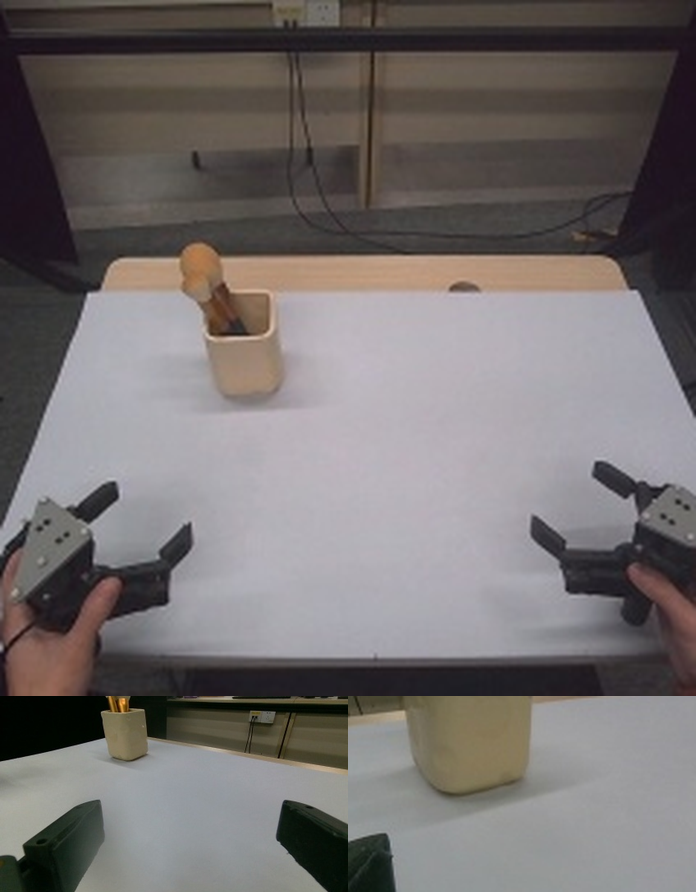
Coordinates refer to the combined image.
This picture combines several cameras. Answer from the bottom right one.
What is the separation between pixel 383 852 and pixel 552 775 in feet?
0.881

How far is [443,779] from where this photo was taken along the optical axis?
299 mm

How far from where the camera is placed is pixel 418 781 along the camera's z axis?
33.1cm

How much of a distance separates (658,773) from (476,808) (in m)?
0.171

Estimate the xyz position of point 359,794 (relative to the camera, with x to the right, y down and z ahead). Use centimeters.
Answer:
(-12.4, 0.1, 31.1)

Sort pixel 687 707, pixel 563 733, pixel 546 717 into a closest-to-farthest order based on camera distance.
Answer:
pixel 563 733, pixel 546 717, pixel 687 707

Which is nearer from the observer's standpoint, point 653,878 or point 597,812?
point 653,878

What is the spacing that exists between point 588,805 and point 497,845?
86 millimetres

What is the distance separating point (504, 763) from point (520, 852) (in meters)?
0.087

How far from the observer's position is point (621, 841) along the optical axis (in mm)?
265

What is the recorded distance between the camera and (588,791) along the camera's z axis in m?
0.323

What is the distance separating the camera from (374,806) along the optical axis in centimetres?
29.5

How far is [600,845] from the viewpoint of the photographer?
26.0cm

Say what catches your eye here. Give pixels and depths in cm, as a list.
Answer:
- cup [467, 705]: 27.5 cm

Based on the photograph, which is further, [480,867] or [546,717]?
[546,717]

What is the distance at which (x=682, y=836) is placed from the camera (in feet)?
0.893

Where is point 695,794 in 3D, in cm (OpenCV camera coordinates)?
(14.5, 0.0, 32.6)

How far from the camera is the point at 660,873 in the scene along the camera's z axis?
0.238 metres
